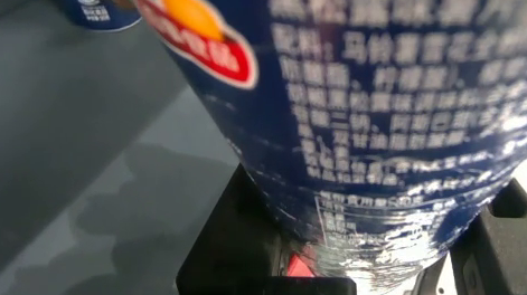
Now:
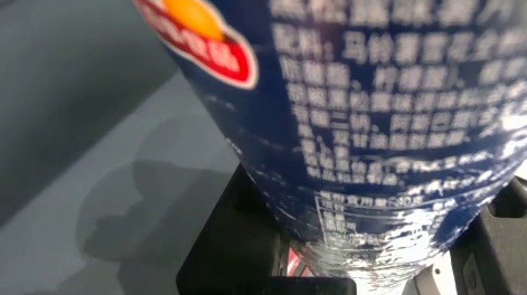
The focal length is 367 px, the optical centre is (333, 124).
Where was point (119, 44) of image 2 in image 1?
[96, 78]
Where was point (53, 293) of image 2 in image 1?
out of view
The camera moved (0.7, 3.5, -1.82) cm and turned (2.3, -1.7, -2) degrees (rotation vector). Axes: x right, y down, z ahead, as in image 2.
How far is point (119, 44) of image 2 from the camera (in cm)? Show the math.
Same point in image 1: (96, 78)
Lens distortion: small
Corrected for the turn = (96, 78) rotated by (-2.3, 1.7, 2) degrees = (114, 86)
Disparity in y = 86 - 44 = 42 px
Pixels from centre = 86 - 124 = -38 px
Depth = (focal length * move down - pixels from centre * move ahead) / disparity = (367 * 3.5 - (-38) * (-1.82)) / 42 = (1284.5 - 69.16) / 42 = 1215.34 / 42 = 28.9 cm
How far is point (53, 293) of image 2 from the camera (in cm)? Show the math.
Same point in image 1: out of view, so can't triangulate
Estimated depth: about 19.2 cm
